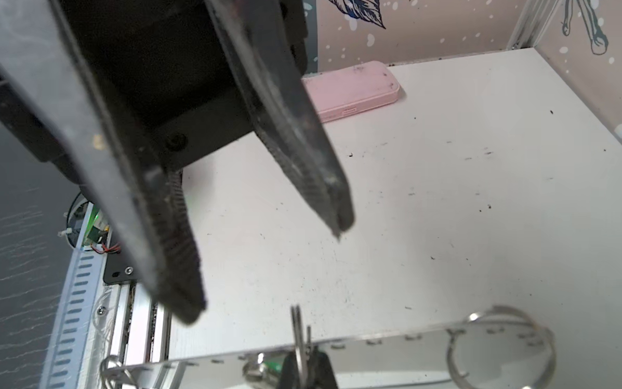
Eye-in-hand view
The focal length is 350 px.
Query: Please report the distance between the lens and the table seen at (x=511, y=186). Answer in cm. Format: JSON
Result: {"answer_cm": 52.8}
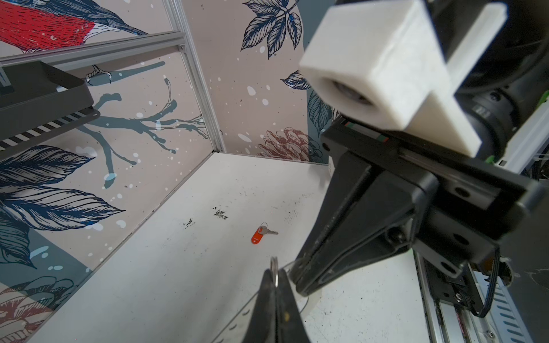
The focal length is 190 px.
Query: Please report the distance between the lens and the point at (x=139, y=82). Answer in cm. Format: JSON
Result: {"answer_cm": 57.3}
